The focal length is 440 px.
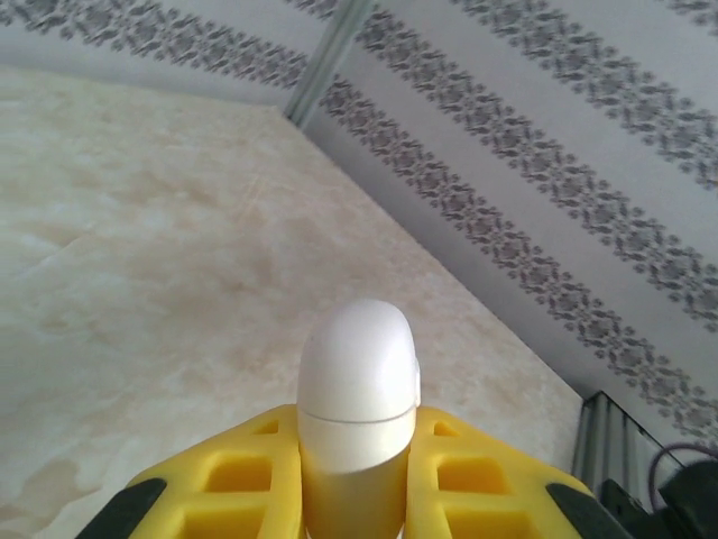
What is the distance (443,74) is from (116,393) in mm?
670

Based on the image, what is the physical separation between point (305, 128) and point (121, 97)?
1.290 ft

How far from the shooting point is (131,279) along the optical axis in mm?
344

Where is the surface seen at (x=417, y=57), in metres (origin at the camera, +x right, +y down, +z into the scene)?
(0.111, -0.361, 0.736)

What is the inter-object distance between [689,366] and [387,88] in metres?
0.639

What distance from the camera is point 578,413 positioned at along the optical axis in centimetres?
59.4

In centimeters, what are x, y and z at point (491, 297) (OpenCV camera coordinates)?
(23.9, 4.0, 75.0)

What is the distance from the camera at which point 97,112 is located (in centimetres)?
48.2

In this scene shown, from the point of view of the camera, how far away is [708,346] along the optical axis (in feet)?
1.993

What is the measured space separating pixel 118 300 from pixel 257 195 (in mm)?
256

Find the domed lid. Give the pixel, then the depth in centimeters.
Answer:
(359, 348), 7.2 centimeters

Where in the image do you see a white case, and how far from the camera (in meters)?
(353, 472), 0.070 meters

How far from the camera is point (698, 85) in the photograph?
1.833 ft

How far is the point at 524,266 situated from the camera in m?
0.714

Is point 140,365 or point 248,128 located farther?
point 248,128

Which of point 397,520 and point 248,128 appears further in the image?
point 248,128

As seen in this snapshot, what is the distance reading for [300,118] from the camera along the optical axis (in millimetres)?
860

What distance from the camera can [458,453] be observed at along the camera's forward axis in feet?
0.232

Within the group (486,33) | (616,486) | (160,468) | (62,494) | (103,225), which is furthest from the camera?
(486,33)
